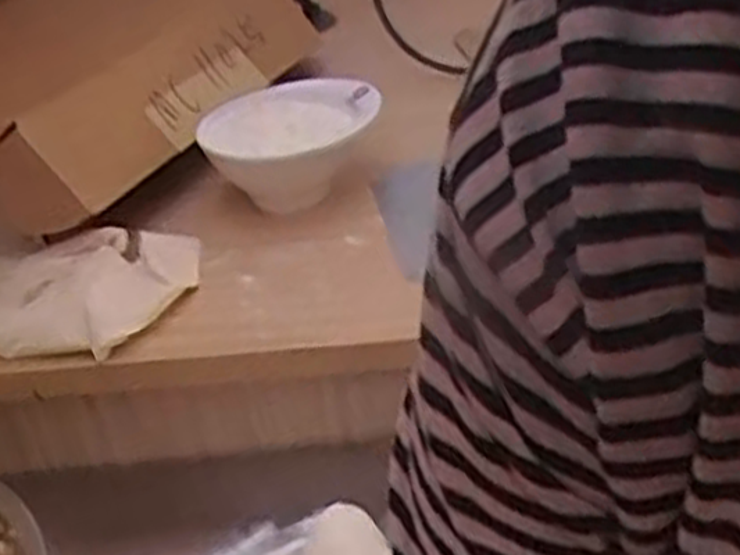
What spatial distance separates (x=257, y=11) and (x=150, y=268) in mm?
377

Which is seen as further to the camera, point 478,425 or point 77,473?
point 77,473

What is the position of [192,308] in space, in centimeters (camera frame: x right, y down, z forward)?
(-11.9, 2.1, 70.0)

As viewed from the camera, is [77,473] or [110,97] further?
[110,97]

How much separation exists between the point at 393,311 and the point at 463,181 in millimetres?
414

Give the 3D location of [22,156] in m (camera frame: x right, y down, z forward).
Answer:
(-0.257, -0.090, 0.769)

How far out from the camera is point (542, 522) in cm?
29.8

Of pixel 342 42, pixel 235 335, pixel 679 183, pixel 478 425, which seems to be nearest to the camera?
pixel 679 183

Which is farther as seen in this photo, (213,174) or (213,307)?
(213,174)

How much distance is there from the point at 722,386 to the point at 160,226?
1.913ft

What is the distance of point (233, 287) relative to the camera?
2.409 ft

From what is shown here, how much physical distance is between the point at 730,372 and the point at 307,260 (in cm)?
55.1

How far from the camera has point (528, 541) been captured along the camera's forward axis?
304 millimetres

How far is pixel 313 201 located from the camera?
81.2 centimetres

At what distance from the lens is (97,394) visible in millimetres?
688

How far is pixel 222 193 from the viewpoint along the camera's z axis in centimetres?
82.2

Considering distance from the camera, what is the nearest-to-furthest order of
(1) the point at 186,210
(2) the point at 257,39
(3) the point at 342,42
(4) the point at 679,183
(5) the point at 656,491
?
(4) the point at 679,183, (5) the point at 656,491, (1) the point at 186,210, (2) the point at 257,39, (3) the point at 342,42

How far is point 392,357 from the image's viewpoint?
0.687 meters

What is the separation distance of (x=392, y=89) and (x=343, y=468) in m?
0.416

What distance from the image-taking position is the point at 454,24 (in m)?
1.387

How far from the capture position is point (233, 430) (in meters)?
0.712

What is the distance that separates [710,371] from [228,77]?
737 millimetres

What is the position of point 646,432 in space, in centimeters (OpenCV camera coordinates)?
(6.8, 3.8, 25.8)
